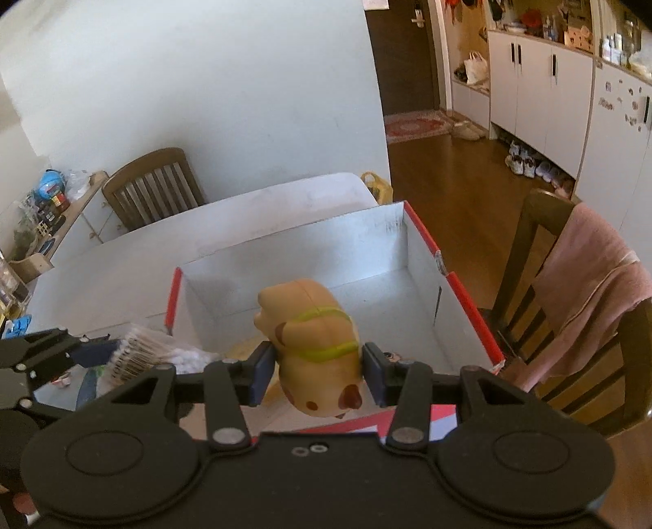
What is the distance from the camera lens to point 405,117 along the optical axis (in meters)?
2.364

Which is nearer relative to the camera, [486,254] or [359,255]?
[359,255]

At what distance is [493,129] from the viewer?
185.5cm

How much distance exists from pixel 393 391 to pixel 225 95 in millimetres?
1162

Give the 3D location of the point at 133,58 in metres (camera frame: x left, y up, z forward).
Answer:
(0.706, 0.790, 0.712)

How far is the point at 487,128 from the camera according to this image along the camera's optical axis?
6.214 ft

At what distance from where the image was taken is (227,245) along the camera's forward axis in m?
0.485

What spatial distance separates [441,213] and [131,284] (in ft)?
4.661

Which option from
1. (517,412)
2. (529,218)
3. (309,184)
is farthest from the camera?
(309,184)

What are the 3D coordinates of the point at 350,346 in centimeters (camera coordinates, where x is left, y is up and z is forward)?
(-1.0, -2.8, 11.5)

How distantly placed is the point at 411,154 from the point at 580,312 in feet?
6.122

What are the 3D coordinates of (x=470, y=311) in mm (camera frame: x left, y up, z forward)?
(-108, -28, 205)

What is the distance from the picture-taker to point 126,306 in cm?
43.7

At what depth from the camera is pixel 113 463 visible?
0.124 feet

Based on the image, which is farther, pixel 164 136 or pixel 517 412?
pixel 164 136

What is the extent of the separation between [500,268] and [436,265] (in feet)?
3.698

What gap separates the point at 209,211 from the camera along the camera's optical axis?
573 mm

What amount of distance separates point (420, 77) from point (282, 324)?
282.8 centimetres

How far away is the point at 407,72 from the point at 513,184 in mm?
1394

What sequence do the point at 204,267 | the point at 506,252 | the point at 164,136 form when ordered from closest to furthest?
the point at 204,267 < the point at 164,136 < the point at 506,252

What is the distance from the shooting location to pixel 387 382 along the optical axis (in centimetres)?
9.0

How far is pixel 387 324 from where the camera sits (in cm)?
32.6

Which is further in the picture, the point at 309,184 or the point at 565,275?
the point at 309,184
